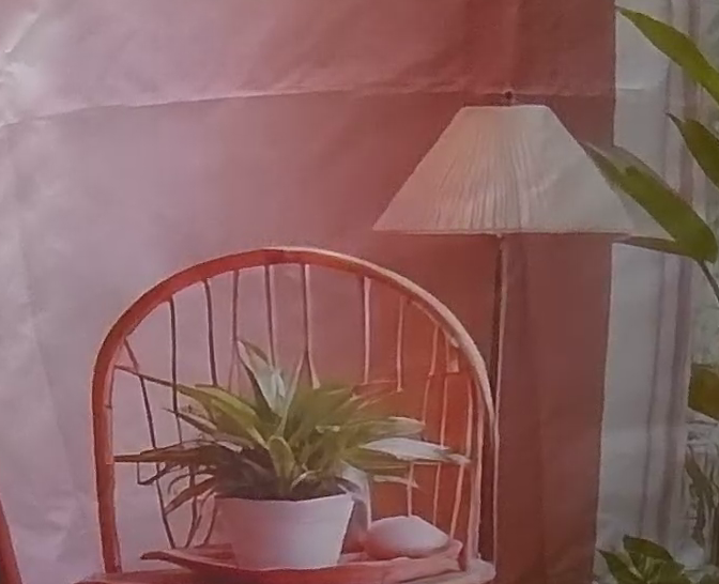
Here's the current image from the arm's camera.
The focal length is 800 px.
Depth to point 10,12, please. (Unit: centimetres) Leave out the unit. 70.5
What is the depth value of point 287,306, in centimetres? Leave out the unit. 76.3
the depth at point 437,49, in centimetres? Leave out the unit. 71.3
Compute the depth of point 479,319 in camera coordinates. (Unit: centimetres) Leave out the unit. 76.4
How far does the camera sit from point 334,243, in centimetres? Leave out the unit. 75.0
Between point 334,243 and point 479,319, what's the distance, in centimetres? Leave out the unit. 15.7
